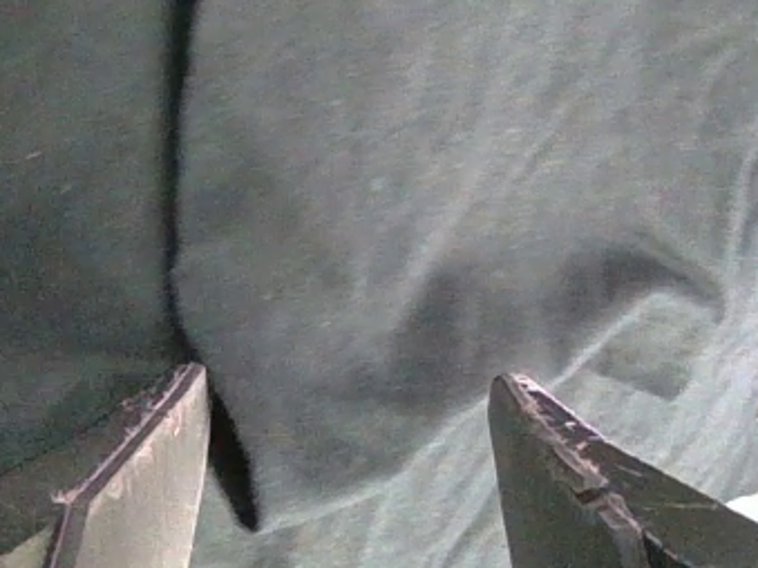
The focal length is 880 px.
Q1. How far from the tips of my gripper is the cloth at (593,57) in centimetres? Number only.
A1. 9.9

